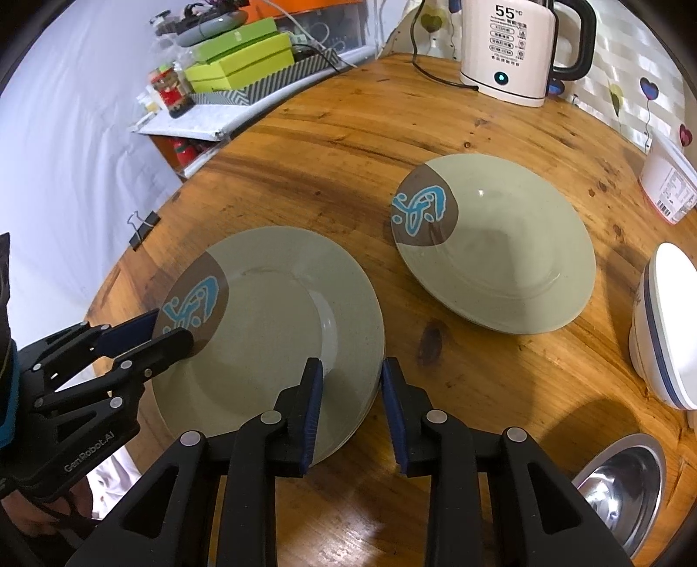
The desk at pixel (x=349, y=144) — depth? [m] Just the number.
0.233

checking depth order, the spot at (x=309, y=171) or the spot at (x=234, y=401) nearer the camera?
spot at (x=234, y=401)

Tell me which of the spot at (x=346, y=174) and the spot at (x=319, y=309) sits nearer to the lens.
spot at (x=319, y=309)

Is the distance from the camera to the spot at (x=150, y=257) smaller than the distance from the camera to the spot at (x=374, y=466)? True or false?
False

How far away from the viewer does the spot at (x=332, y=493) sit? [m] Just the number.
0.115

